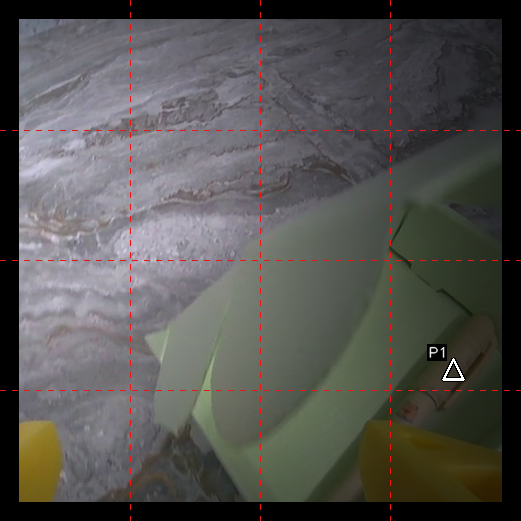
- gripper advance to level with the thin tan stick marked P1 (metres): 0.089
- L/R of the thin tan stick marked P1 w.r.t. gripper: right
